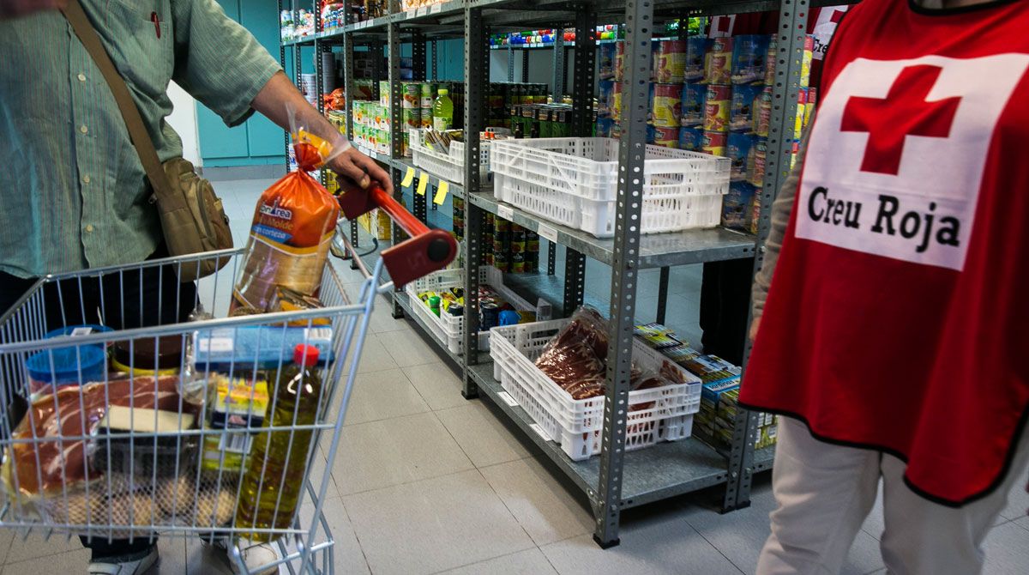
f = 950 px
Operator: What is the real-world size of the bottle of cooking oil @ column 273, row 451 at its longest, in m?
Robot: 0.287 meters, roughly.
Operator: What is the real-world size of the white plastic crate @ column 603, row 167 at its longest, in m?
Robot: 0.579 meters, roughly.
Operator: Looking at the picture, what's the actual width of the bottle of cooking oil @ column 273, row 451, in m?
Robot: My estimate is 0.077 meters.
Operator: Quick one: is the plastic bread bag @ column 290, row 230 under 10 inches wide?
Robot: yes
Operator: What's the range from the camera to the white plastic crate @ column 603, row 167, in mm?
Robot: The camera is 2201 millimeters from the white plastic crate @ column 603, row 167.
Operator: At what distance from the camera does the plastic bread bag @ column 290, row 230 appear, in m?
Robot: Approximately 1.451 meters.
